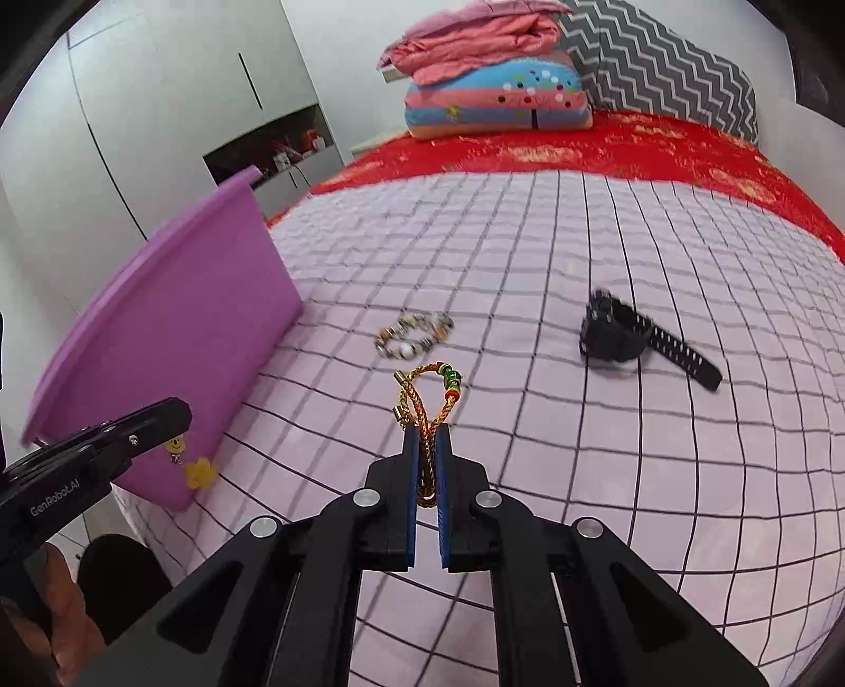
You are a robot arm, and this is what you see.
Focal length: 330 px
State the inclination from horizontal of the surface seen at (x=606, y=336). ~75 deg
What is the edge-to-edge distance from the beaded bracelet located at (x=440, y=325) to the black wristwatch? ~12.2 cm
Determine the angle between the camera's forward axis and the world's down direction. ~46 deg
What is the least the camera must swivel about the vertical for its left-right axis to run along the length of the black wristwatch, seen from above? ~21 deg
